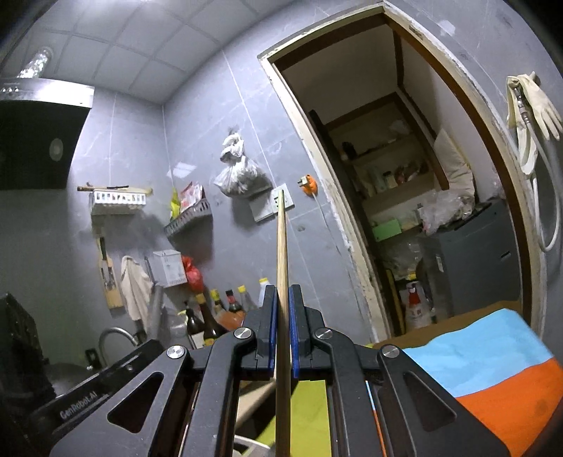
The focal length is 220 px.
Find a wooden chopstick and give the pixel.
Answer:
[280, 253]

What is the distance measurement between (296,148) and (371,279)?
0.535 m

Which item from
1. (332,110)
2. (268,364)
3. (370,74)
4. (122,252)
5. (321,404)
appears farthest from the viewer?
(332,110)

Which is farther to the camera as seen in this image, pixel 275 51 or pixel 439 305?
pixel 439 305

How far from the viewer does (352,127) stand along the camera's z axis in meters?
1.844

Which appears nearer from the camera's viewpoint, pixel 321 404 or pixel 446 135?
pixel 321 404

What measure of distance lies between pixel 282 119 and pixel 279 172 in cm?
22.0

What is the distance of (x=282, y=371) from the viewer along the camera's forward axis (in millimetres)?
87

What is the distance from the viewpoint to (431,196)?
100.8 cm

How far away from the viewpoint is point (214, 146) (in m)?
0.932

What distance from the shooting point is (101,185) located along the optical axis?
70.7cm

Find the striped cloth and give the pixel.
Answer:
(493, 369)

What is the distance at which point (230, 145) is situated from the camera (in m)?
0.793

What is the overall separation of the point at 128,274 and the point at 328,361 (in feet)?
2.895

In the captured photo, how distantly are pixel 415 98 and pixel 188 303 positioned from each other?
2.114 m

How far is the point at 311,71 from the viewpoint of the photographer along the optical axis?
1282 mm

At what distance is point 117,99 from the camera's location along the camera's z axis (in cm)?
83.9

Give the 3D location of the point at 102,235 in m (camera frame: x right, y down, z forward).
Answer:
(-0.720, 0.004, 0.664)

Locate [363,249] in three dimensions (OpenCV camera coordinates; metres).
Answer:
(0.285, 0.051, 0.698)
